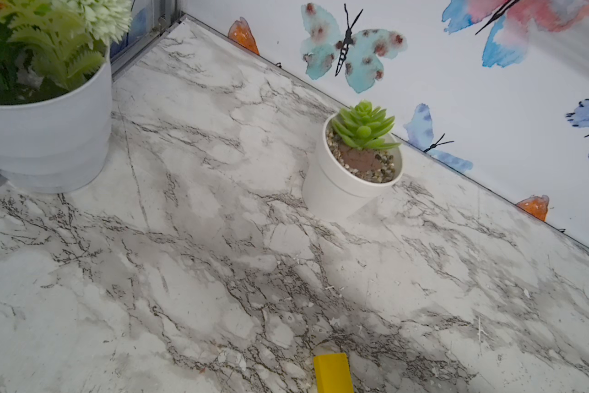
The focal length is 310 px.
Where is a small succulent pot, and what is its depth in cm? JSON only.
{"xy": [337, 193], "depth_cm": 31.8}
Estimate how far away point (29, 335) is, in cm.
24.3
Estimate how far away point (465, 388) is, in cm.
32.6
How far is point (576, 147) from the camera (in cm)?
43.3
